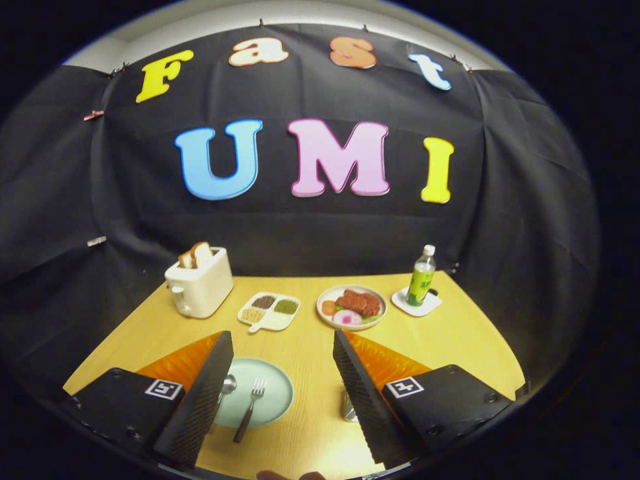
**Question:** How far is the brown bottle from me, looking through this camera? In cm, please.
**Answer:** I can't tell, because I don't see any brown bottle.

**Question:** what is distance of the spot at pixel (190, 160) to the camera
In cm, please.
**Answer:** From the lens, the spot at pixel (190, 160) is about 62.6 cm away.

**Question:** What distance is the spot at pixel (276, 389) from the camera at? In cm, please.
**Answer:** The spot at pixel (276, 389) is at a depth of 31.9 cm.

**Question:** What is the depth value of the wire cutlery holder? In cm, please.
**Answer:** I'd need a view that shows the wire cutlery holder, and this one doesn't.

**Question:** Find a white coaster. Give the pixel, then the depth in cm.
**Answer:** (425, 309), 57.3 cm

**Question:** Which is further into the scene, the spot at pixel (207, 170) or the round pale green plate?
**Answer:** Of the spot at pixel (207, 170) and the round pale green plate, the camera is farther from the spot at pixel (207, 170).

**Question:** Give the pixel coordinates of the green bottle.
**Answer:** (422, 277)

